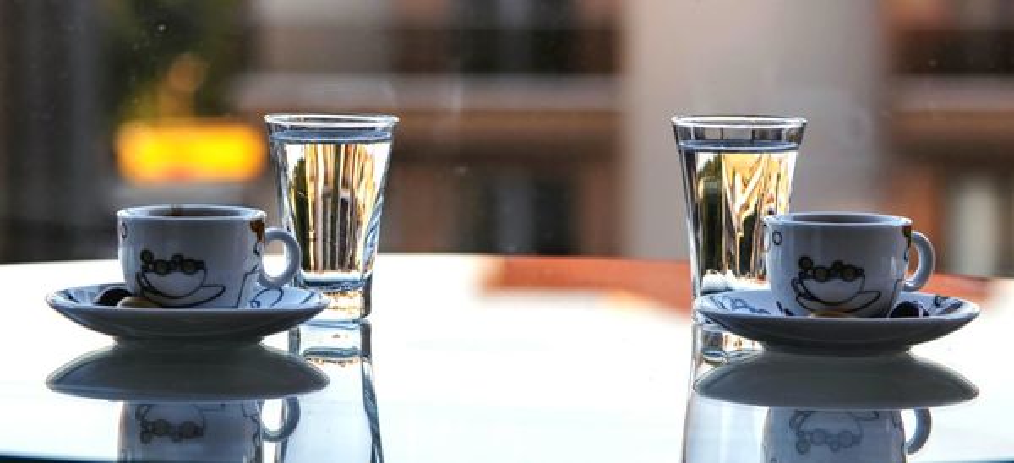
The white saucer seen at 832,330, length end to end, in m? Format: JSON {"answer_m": 0.12}
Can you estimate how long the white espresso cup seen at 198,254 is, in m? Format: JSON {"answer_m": 0.08}
